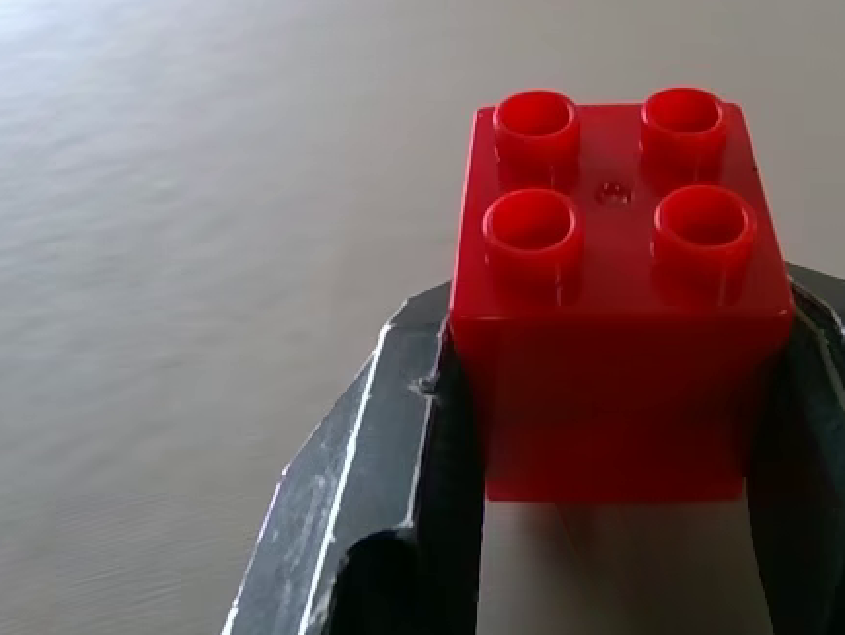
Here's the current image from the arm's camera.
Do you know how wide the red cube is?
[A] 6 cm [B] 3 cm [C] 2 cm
[B] 3 cm
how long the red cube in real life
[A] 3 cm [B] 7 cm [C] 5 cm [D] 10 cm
[C] 5 cm
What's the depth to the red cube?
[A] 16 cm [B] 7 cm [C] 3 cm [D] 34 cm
[B] 7 cm
